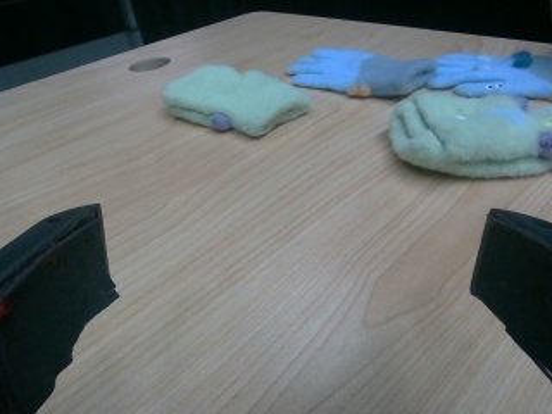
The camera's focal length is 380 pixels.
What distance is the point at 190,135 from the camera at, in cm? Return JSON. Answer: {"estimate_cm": 28.2}
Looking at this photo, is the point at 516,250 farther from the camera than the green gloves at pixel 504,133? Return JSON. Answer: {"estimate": false}
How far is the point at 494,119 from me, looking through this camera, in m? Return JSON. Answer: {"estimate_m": 0.212}
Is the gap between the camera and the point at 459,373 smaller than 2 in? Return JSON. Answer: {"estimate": false}
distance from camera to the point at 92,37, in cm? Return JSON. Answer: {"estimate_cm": 152.0}
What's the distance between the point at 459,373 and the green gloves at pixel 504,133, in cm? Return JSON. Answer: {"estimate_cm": 13.5}
